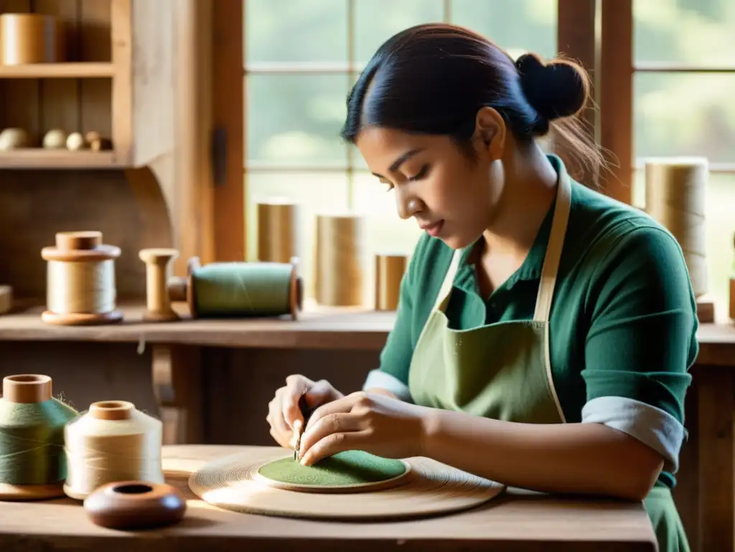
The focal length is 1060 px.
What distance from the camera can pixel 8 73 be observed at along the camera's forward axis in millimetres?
2604

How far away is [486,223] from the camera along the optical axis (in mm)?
1832

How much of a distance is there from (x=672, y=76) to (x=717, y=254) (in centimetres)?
50

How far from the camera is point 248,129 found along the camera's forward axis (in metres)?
3.00

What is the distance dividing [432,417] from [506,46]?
153 cm

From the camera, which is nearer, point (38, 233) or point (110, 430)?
point (110, 430)

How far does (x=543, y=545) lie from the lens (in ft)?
4.54

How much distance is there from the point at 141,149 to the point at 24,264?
603 millimetres

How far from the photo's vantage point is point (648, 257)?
1714mm

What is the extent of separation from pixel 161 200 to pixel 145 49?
1.43ft

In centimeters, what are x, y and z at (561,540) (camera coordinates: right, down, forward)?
(25, 35, 139)

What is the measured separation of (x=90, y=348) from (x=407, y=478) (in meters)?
1.50

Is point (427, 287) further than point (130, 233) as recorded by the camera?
No

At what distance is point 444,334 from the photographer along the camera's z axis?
1.94 m

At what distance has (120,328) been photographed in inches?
102

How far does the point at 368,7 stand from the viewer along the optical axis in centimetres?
290

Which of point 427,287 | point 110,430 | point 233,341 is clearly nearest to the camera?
point 110,430

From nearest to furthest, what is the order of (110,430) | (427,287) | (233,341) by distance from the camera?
(110,430) → (427,287) → (233,341)

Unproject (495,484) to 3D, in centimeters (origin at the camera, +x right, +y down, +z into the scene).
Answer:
(20, 32, 164)

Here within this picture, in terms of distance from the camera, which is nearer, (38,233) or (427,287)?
(427,287)

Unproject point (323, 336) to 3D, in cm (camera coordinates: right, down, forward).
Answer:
(-11, 14, 255)

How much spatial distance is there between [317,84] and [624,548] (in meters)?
1.86

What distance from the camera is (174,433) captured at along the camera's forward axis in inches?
106
